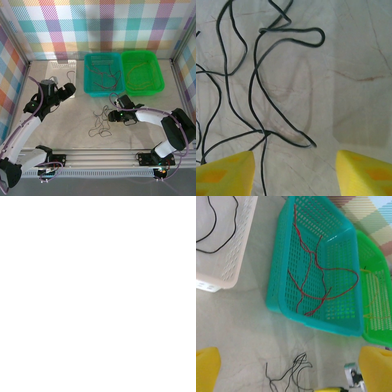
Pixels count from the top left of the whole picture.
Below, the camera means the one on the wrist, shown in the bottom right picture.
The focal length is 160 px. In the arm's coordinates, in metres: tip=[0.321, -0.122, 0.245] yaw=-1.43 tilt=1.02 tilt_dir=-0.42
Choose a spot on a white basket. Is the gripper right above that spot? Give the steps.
White basket: pixel (239, 249)
Going straight down, the gripper lands at: (196, 353)
Error right in the image ~ 0.018 m
Error up in the image ~ 0.161 m
Image right, in the arm's axes = (cos(yaw), sin(yaw)) = (cos(-1.43), sin(-1.43)) = (0.140, -0.990)
Image up, in the arm's axes = (-sin(yaw), cos(yaw)) = (0.990, 0.140)
Move = error right * image right + error up * image up = 0.018 * (0.140, -0.990) + 0.161 * (0.990, 0.140) = (0.162, 0.005) m
Goal = tip + move = (0.321, -0.122) + (0.162, 0.005) = (0.483, -0.117) m
Distance to move = sqrt(0.162**2 + 0.005**2) = 0.162 m
Lined up (within 0.02 m)? 0.162 >= 0.02, so no
